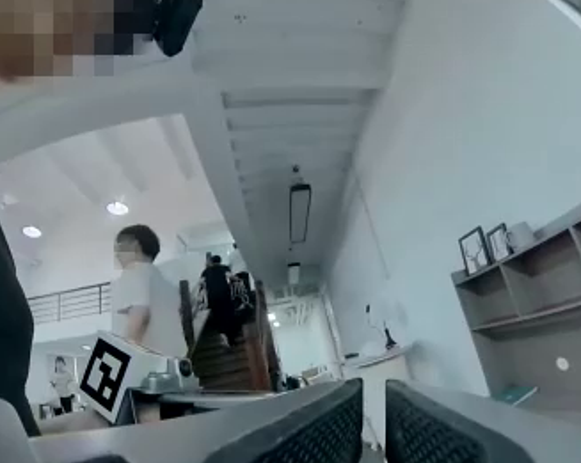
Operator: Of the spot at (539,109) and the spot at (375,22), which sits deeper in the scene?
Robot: The spot at (375,22).
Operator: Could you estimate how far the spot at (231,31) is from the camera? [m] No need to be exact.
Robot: ~1.5 metres.
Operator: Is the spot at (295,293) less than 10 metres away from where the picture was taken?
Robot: Yes.
